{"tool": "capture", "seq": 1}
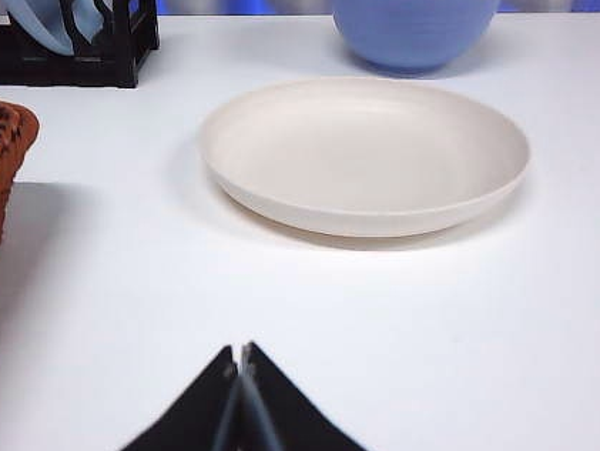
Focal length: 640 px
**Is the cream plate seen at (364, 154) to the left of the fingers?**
no

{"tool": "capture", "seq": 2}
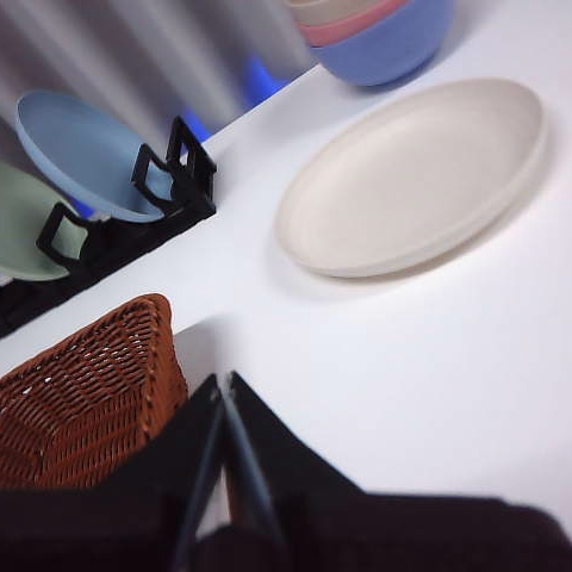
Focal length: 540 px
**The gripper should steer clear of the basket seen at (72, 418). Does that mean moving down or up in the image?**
up

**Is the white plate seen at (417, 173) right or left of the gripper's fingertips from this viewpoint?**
right

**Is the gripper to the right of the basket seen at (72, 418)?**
yes

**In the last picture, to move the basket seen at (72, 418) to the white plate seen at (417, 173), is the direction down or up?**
up

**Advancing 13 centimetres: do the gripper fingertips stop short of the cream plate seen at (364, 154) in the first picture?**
yes

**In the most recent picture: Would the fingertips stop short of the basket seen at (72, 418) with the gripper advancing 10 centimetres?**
yes

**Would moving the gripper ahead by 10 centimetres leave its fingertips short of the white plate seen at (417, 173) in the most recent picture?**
yes

